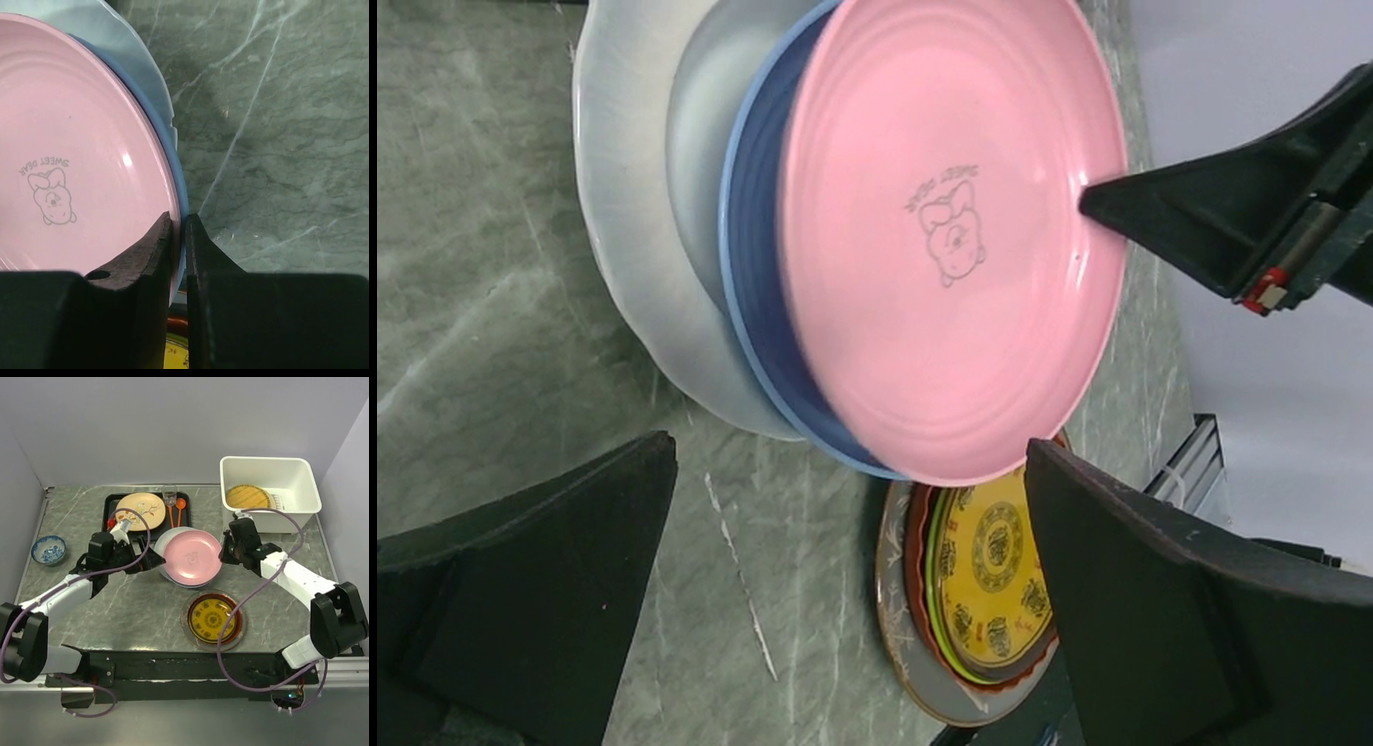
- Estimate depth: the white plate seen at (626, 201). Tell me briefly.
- 17.9 centimetres, roughly.
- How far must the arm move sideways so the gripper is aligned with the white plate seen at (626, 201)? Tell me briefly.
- For the white plate seen at (626, 201): 6.8 centimetres to the left.
